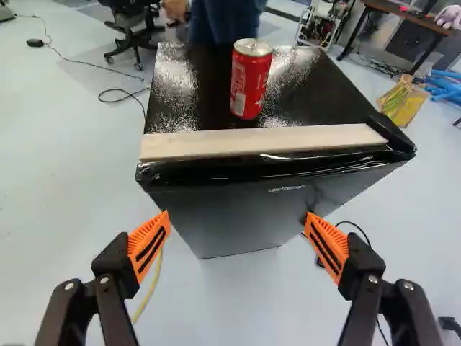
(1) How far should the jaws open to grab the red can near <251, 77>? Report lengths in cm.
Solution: 5.5 centimeters.
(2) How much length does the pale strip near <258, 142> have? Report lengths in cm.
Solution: 42.5 centimeters.
